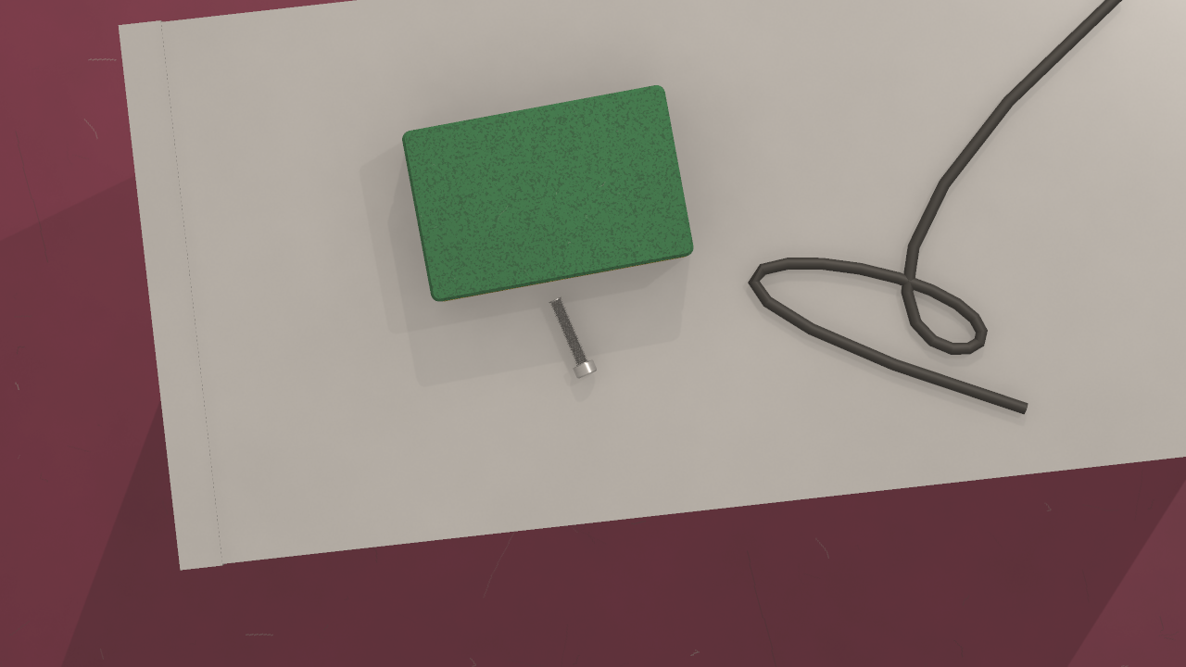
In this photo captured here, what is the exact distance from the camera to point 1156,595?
134.5 cm

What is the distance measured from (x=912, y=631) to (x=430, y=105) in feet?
1.744

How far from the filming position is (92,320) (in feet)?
4.408

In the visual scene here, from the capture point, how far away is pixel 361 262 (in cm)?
92.4

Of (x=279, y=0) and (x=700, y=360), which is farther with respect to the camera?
(x=279, y=0)

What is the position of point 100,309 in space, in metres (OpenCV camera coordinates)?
(-0.254, -0.012, 1.344)

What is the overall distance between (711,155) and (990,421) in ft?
0.449

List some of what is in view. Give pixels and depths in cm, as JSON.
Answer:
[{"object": "bolt", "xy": [573, 341], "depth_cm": 91.9}]

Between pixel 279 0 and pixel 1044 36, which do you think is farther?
pixel 279 0

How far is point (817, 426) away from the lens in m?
0.924

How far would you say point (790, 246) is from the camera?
3.030ft

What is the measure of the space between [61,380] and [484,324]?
1.582 ft

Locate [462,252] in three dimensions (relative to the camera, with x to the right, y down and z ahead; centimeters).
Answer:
(-4.5, -2.8, 89.9)

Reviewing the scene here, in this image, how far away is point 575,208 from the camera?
899 mm

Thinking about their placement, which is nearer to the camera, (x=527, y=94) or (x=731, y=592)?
(x=527, y=94)

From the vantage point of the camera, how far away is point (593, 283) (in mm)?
924

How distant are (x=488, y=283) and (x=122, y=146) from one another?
495 mm

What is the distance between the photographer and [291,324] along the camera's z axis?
0.924 metres
